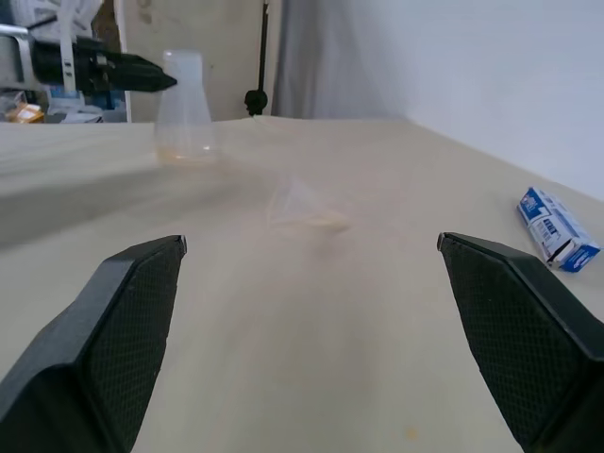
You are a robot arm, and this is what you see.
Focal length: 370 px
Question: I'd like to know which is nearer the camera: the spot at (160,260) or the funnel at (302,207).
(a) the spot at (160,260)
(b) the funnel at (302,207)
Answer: a

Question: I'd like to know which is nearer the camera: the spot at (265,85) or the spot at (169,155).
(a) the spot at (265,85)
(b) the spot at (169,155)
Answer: b

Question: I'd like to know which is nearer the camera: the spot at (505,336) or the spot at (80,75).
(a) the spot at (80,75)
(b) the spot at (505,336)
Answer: b

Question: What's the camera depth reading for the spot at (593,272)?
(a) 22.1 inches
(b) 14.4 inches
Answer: b

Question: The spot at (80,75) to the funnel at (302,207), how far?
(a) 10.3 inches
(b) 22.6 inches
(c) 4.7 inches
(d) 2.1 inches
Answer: a

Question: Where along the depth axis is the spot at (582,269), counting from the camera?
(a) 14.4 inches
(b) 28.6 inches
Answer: a

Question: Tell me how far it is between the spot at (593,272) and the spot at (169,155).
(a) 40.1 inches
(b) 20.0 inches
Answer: b

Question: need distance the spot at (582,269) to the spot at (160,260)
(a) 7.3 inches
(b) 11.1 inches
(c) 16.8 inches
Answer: c

